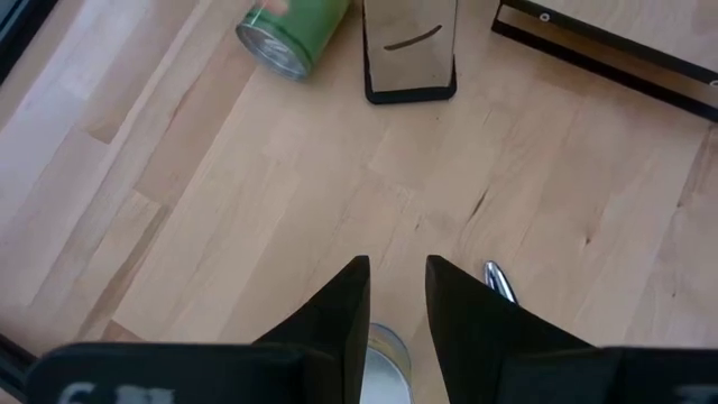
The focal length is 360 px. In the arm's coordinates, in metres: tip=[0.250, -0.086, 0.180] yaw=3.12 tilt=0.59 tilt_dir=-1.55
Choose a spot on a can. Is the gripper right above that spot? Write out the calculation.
Can: at (285, 29)
Going straight down, the gripper lands at: (383, 284)
Gap right in the picture: about -0.073 m
Gap up in the picture: about 0.189 m
Picture right, in the arm's axes = (cos(yaw), sin(yaw)) = (cos(3.12), sin(3.12)) = (-1.000, 0.022)
Picture up, in the arm's axes = (-sin(yaw), cos(yaw)) = (-0.022, -1.000)
Move = gap right * picture right + gap up * picture up = -0.073 * (-1.000, 0.022) + 0.189 * (-0.022, -1.000) = (0.069, -0.191) m
Target = tip + move = (0.250, -0.086) + (0.069, -0.191) = (0.319, -0.277) m
Distance to move = sqrt(0.069^2 + (-0.191)^2) = 0.203 m
Lined up (within 0.02 m)? 0.203 >= 0.02, so no
